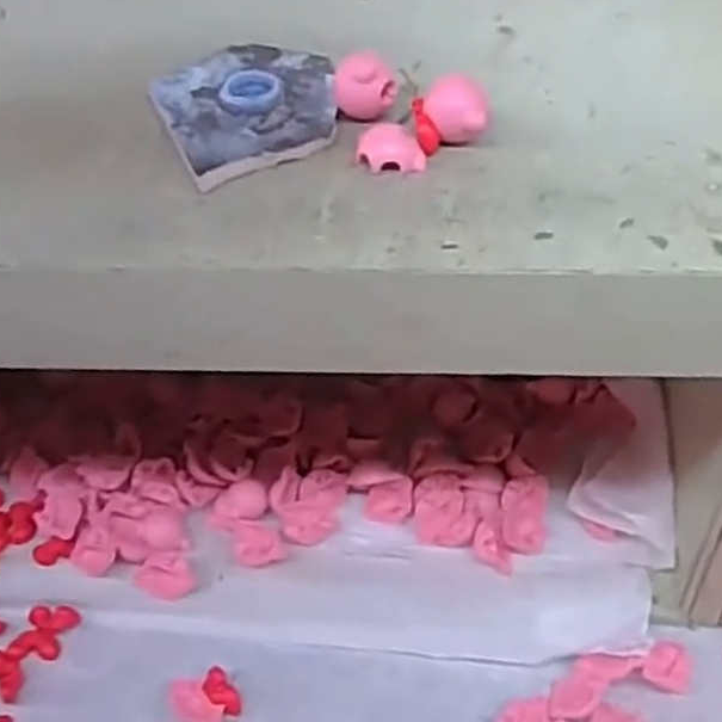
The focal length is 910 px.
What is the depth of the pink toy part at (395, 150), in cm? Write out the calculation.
Edges: (355, 154), (426, 154)
Actual size ≈ 3.2 cm
Size in pixels = 426 − 355 = 71 px
Distance from the camera = focal length × actual size / size in pixels = 910 × 3.2 / 71 = 41.0 cm
